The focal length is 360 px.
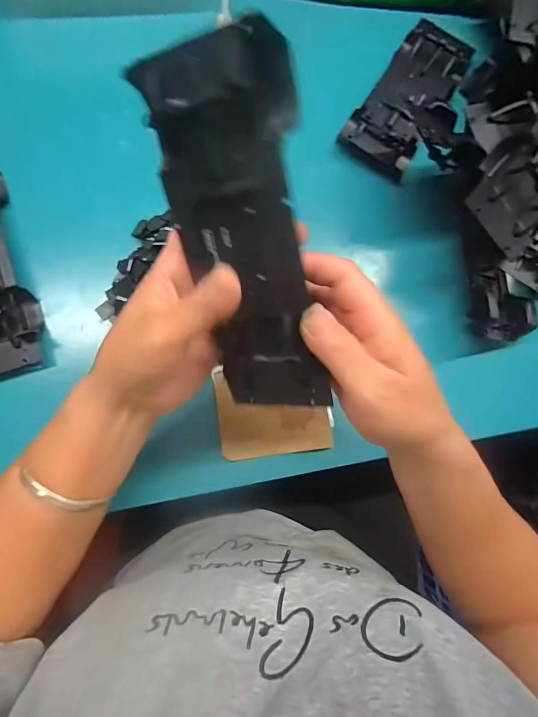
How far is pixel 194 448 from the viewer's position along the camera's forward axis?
33.0 cm

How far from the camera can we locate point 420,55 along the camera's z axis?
1.241 ft

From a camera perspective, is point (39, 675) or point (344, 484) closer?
point (39, 675)

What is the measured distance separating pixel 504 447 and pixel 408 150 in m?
0.61

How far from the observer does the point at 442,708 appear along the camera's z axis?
176mm

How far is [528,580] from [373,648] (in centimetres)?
12.9

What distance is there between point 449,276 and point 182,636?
0.38m

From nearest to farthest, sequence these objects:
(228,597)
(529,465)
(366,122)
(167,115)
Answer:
1. (167,115)
2. (228,597)
3. (366,122)
4. (529,465)

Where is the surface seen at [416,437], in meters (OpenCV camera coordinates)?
(0.079, 0.042, 0.193)

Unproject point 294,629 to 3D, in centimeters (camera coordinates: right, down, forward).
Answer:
(1.5, 16.7, 22.2)

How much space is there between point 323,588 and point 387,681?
0.06 m

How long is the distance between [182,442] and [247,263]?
0.643 feet

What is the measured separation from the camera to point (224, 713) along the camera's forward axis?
6.89 inches

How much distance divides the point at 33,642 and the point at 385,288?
0.43 metres

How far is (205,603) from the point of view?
223mm

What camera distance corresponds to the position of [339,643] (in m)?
0.21

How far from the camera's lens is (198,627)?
20.8cm

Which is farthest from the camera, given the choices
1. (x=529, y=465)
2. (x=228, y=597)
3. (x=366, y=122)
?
(x=529, y=465)

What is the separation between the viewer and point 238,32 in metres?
0.15

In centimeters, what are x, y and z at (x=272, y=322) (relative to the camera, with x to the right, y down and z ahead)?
(0.2, -2.1, 20.5)

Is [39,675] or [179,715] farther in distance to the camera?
[39,675]

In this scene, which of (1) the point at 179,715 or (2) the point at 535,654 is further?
(2) the point at 535,654

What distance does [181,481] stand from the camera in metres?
0.32
